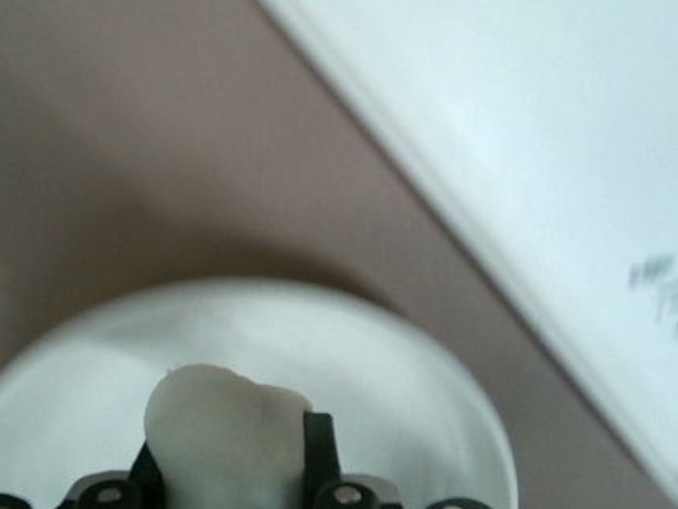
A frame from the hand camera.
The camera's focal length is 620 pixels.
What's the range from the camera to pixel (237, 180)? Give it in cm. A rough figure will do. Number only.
20
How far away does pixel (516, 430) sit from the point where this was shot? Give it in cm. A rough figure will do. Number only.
25
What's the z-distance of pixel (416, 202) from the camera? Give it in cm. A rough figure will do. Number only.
21
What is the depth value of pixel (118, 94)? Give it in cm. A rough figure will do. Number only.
18
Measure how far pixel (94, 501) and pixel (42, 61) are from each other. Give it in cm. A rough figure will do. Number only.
13
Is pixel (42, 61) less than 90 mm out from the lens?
No.
